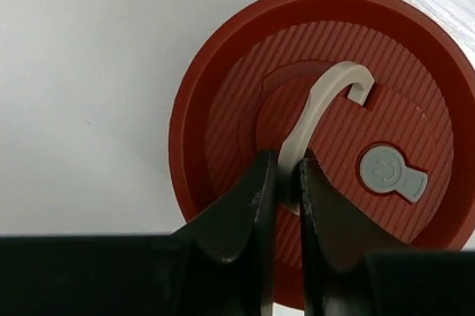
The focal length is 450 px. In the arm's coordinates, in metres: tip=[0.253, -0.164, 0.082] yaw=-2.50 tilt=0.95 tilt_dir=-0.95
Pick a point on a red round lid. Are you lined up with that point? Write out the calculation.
Red round lid: at (247, 83)
Where the gripper would land, going straight down: (285, 161)
Error right in the picture ≈ -0.013 m
Error up in the picture ≈ 0.027 m
Picture right, in the arm's axes = (cos(yaw), sin(yaw)) = (cos(-2.50), sin(-2.50)) = (-0.801, -0.598)
Picture up, in the arm's axes = (-sin(yaw), cos(yaw)) = (0.598, -0.801)
Move = error right · picture right + error up · picture up = -0.013 · (-0.801, -0.598) + 0.027 · (0.598, -0.801) = (0.027, -0.014) m
New position = tip + move = (0.253, -0.164) + (0.027, -0.014) = (0.280, -0.178) m
Length of the move = √(0.027² + (-0.014)²) = 0.030 m
Lined up (within 0.02 m)? 0.030 ≥ 0.02, so no
